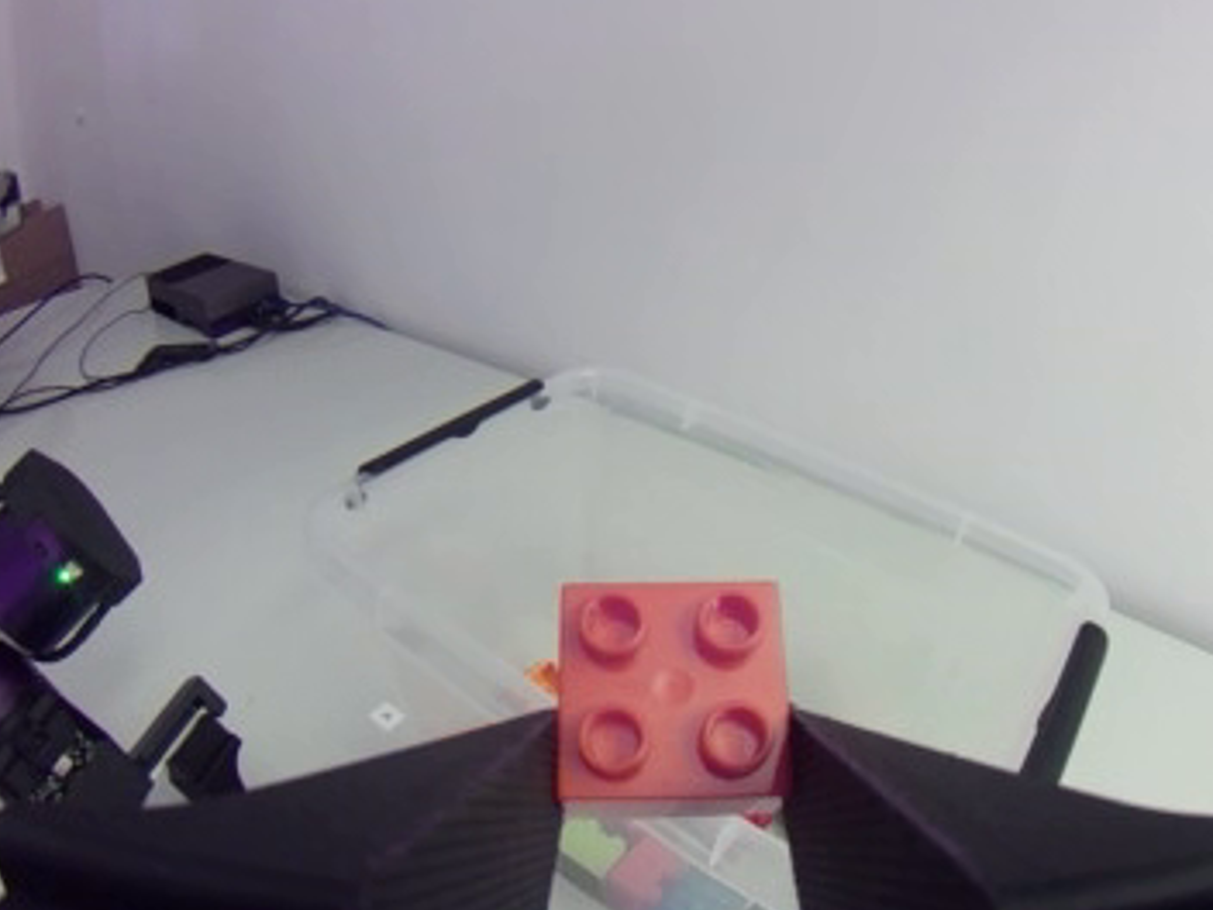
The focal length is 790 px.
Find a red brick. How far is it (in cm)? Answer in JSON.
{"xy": [673, 687], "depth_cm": 9.8}
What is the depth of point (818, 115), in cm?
50.2
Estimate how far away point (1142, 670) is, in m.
0.486
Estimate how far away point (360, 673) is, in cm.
45.2
